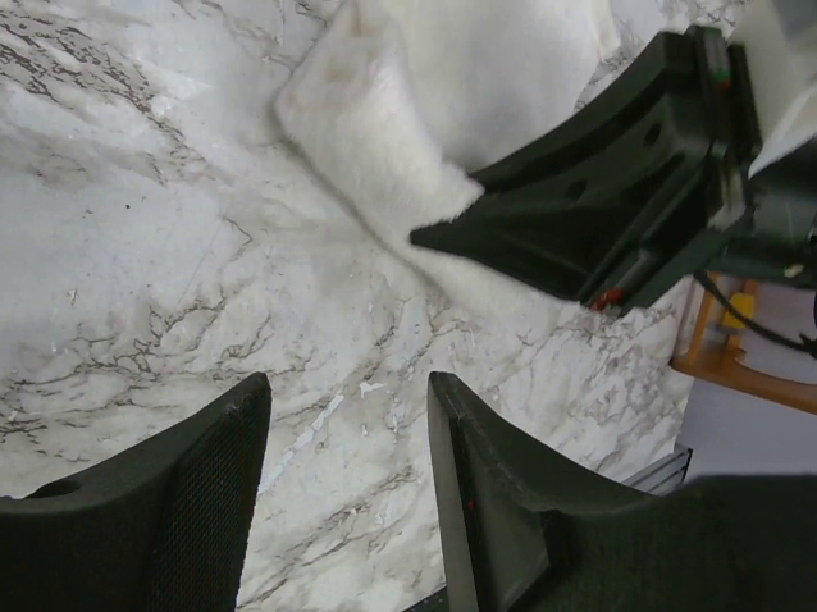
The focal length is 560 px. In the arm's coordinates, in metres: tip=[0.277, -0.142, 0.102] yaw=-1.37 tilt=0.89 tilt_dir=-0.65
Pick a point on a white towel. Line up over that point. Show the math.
White towel: pixel (436, 82)
Going straight down, the gripper lands at: (189, 304)
Gap right in the picture ≈ 0.131 m
Gap up in the picture ≈ 0.084 m
Picture right, in the arm's axes = (cos(yaw), sin(yaw)) = (cos(-1.37), sin(-1.37)) = (0.199, -0.980)
Picture up, in the arm's axes = (-sin(yaw), cos(yaw)) = (0.980, 0.199)
Move = gap right * picture right + gap up * picture up = 0.131 * (0.199, -0.980) + 0.084 * (0.980, 0.199) = (0.108, -0.112) m
New position = tip + move = (0.277, -0.142) + (0.108, -0.112) = (0.385, -0.254) m
Distance to move = sqrt(0.108^2 + (-0.112)^2) = 0.156 m
Lined up already (within 0.02 m)? 0.156 >= 0.02, so no
